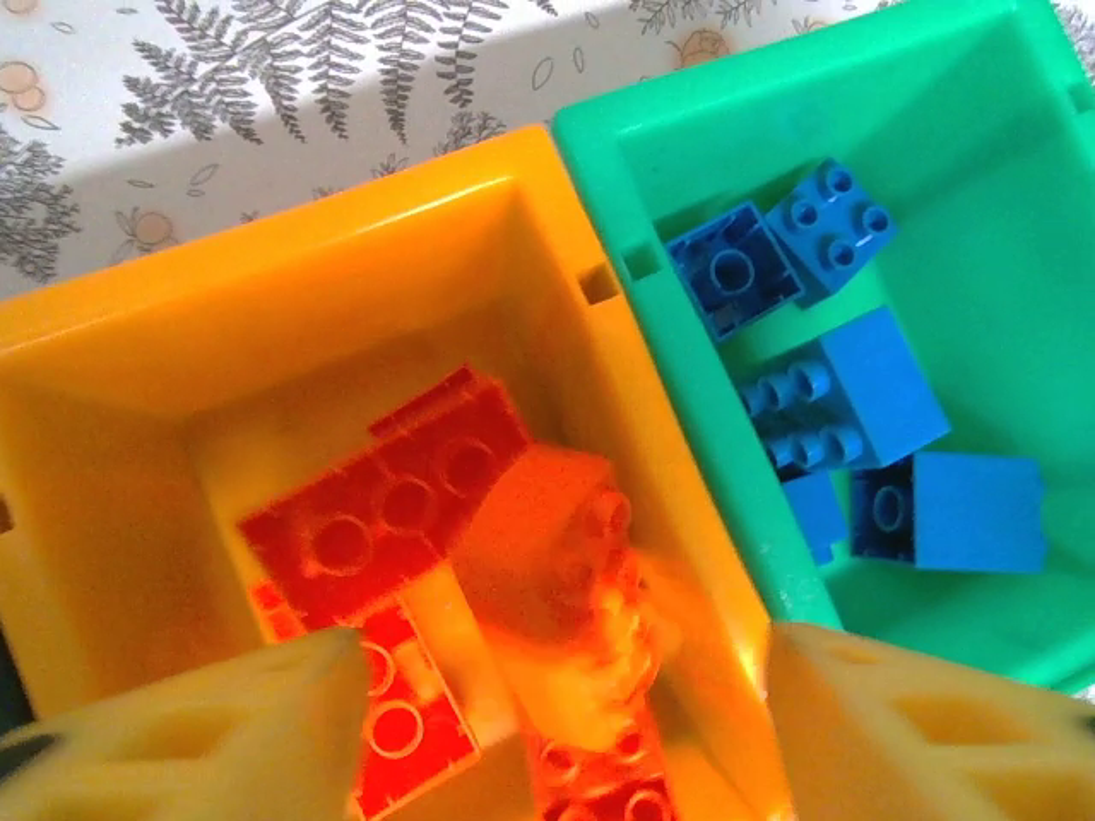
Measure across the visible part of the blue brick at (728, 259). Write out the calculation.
Actual size ≈ 3.0 cm
Edge pixels: (709, 222), (759, 316)
Size in the image = √((759 − 709)² + (316 − 222)²) = 106 px
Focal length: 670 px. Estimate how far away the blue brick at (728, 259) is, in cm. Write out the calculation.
Depth = focal length × actual size ÷ size in the image = 670 × 3.0 ÷ 106 = 19.0 cm
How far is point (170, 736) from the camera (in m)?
0.071
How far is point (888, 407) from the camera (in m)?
0.146
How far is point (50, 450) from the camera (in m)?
0.121
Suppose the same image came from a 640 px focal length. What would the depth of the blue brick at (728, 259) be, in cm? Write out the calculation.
Depth = focal length × actual size ÷ size in the image = 640 × 3.0 ÷ 106 = 18.1 cm
